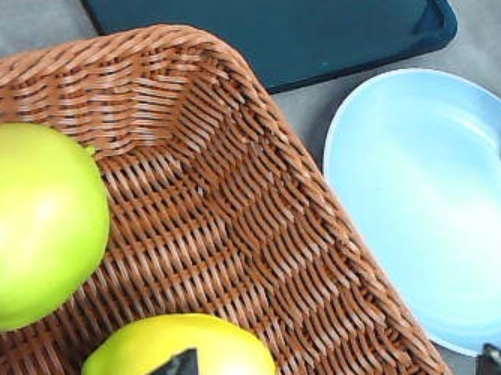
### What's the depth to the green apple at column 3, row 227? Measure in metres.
0.245 m

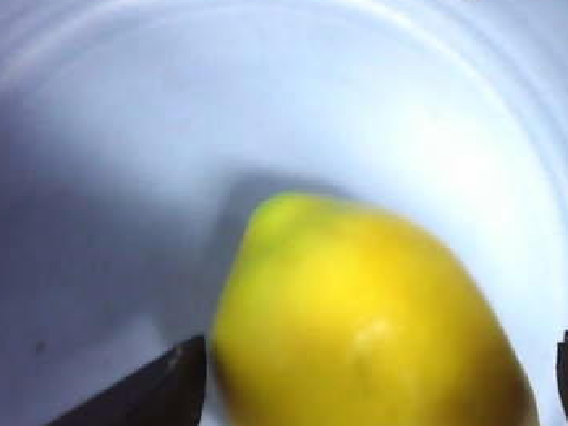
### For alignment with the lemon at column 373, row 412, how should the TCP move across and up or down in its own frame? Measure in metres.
0.002 m left and 0.004 m down

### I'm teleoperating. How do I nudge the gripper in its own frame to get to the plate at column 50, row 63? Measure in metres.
0.088 m left, 0.040 m up and 0.081 m forward

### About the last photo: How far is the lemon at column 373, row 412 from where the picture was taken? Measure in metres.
0.124 m

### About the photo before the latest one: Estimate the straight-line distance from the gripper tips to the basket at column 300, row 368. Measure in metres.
0.222 m

